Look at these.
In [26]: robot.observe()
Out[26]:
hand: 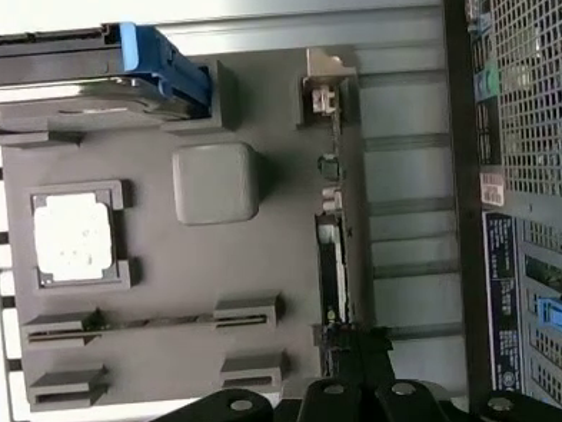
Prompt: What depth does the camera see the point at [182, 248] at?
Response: About 34.9 cm

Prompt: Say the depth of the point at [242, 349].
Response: About 35.0 cm

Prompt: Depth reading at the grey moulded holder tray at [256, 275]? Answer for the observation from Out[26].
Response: About 34.8 cm

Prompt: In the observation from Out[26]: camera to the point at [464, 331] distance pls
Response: About 33.8 cm

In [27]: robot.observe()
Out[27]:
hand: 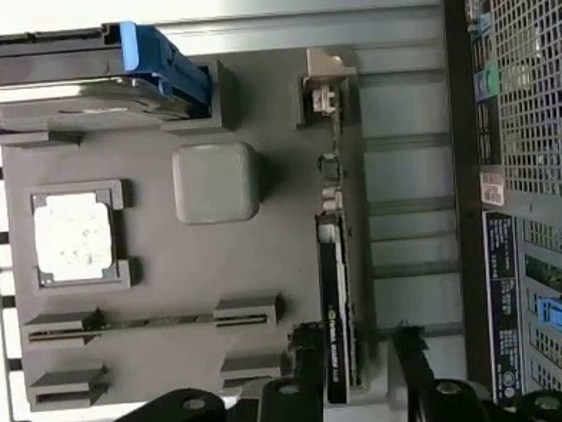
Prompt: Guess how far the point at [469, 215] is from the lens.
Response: About 32.7 cm

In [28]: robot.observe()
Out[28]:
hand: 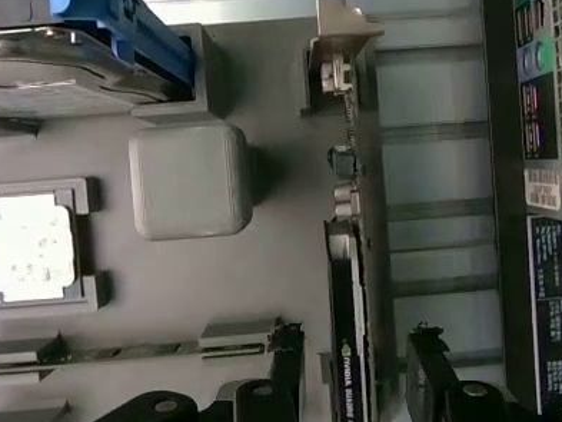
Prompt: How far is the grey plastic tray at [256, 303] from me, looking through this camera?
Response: About 28.8 cm

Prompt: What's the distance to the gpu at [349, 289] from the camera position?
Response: About 20.9 cm

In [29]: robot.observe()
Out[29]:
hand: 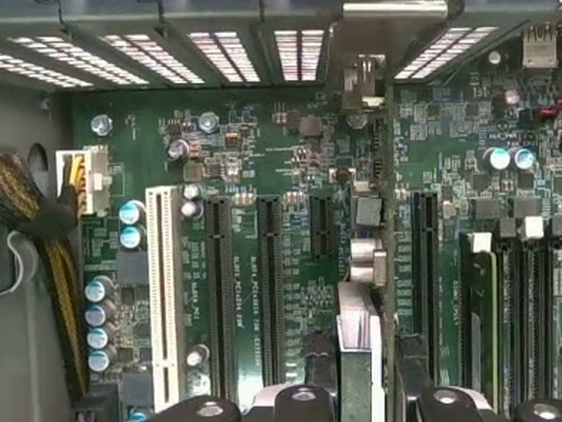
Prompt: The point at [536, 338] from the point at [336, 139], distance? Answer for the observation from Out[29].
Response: About 11.4 cm

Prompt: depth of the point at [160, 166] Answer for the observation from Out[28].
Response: About 14.4 cm

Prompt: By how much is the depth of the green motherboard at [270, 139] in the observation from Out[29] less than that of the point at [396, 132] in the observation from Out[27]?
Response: 11.8 cm

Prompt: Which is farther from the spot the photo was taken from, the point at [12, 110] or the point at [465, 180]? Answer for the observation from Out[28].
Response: The point at [465, 180]

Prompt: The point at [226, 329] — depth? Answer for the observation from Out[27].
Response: About 32.9 cm

